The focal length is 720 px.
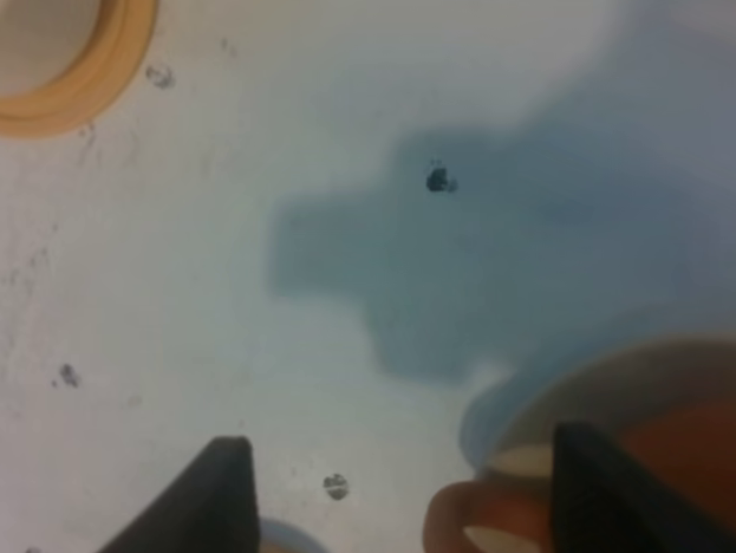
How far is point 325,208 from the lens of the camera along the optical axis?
0.187 metres

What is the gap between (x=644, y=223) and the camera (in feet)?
0.584

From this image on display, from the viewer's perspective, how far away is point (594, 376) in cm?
17.9

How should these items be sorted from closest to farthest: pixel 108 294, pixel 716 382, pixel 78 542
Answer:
1. pixel 78 542
2. pixel 716 382
3. pixel 108 294

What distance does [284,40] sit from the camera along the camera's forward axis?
18.6 centimetres

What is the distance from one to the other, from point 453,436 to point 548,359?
0.031 metres

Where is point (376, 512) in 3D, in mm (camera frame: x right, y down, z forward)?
(2, 62, 189)

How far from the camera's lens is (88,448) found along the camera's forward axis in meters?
0.198

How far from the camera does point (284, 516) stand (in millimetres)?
192

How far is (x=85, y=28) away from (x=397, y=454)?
13.4 cm

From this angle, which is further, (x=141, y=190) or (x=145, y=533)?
(x=141, y=190)

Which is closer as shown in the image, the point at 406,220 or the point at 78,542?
the point at 78,542

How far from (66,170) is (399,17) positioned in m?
0.097

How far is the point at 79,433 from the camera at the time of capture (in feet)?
0.650

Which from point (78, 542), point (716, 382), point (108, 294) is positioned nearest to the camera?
point (78, 542)

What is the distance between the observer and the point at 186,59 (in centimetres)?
19.0

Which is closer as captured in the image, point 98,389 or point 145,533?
point 145,533

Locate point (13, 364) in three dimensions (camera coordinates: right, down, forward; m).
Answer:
(-0.097, 0.024, 0.200)

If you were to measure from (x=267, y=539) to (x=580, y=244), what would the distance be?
4.42 inches

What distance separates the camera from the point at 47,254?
0.197m

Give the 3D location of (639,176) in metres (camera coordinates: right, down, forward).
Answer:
(0.067, -0.024, 0.178)

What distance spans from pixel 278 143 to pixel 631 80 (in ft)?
0.293

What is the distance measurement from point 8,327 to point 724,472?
0.179 m
